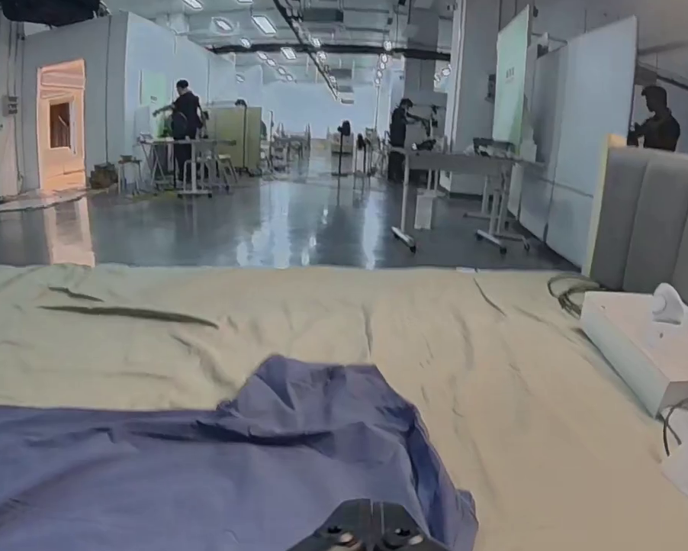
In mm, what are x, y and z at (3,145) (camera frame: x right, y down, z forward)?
(-5655, -2313, 5653)

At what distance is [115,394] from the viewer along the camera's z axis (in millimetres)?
475

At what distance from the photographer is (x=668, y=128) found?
315.2 centimetres

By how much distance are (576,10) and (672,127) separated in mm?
3627

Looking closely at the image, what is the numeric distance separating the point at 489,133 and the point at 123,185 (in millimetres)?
5294

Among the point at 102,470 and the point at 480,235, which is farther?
the point at 480,235

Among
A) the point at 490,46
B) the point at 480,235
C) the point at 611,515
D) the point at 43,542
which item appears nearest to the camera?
the point at 43,542

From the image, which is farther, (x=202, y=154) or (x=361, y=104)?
(x=361, y=104)

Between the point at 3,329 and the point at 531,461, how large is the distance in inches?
33.43

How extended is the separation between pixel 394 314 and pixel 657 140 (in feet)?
12.855

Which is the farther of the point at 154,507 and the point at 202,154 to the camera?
the point at 202,154

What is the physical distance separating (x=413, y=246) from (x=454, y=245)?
1.478ft

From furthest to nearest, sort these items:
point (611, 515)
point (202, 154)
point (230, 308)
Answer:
point (202, 154), point (230, 308), point (611, 515)

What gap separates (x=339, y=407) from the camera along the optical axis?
1.495ft

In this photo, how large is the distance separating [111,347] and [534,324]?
0.702 metres

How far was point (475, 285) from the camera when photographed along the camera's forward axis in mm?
923

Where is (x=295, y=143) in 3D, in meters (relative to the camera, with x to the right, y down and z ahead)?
(-0.764, -2.078, 6.625)

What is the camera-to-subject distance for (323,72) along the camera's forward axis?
260.84 inches

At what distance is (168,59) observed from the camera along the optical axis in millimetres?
6698

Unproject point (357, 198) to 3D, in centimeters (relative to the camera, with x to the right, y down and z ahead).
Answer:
(15.7, -93.6, 525.1)

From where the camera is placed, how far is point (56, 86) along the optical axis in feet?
19.869

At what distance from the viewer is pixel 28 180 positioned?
6.159 meters

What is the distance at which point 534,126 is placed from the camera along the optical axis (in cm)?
373.0
